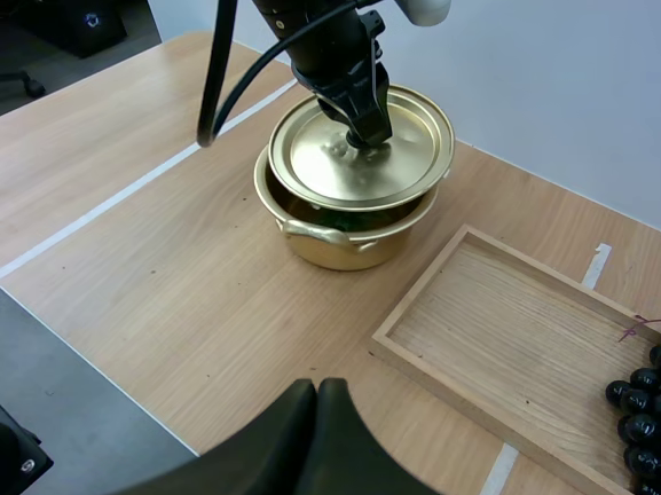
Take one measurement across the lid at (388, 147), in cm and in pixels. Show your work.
Physical size: about 15.4 cm
Edges: (271, 162), (453, 139)
Apparent size = sqrt((453 - 271)^2 + (162 - 139)^2) = 183 px
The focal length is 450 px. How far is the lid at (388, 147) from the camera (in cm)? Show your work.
Depth = focal length * physical size / apparent size = 450 * 15.4 / 183 = 37.9 cm
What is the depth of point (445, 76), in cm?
51.2
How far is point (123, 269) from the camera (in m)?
0.411
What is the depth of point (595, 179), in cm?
48.9
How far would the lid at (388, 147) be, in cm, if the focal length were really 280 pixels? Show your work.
Depth = focal length * physical size / apparent size = 280 * 15.4 / 183 = 23.6 cm
